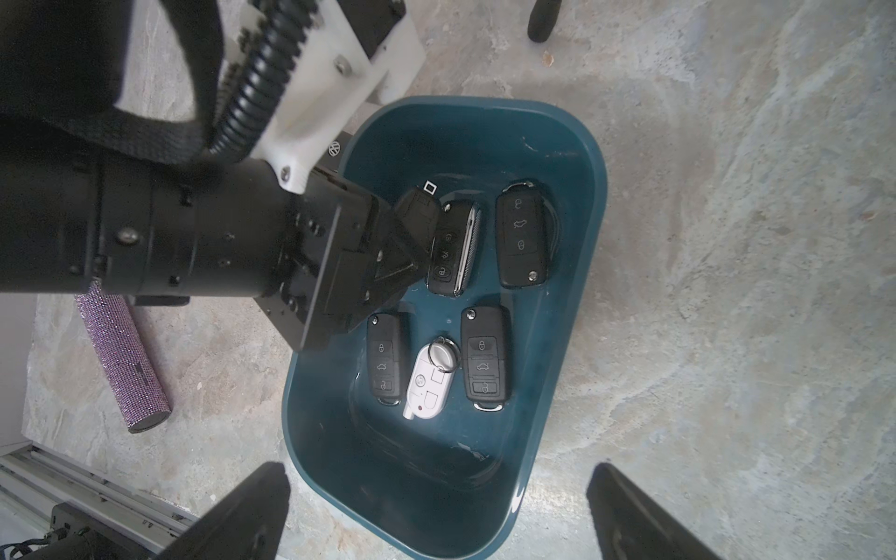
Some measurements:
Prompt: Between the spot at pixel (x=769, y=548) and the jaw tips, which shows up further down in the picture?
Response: In the picture, the spot at pixel (x=769, y=548) appears further down.

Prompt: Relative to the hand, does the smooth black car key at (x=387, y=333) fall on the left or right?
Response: For the smooth black car key at (x=387, y=333), it's left.

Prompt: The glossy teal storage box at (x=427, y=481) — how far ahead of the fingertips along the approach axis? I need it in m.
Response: Around 0.090 metres forward.

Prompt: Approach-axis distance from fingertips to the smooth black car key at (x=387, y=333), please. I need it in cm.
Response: Roughly 14.7 centimetres ahead of the tips.

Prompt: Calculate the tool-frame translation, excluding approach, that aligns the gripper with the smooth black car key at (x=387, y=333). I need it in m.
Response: To center the smooth black car key at (x=387, y=333) on the tool axis, the gripper moves 0.039 metres left and 0.047 metres down.

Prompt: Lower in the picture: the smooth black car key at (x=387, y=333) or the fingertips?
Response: In the picture, the fingertips appear lower than the smooth black car key at (x=387, y=333).

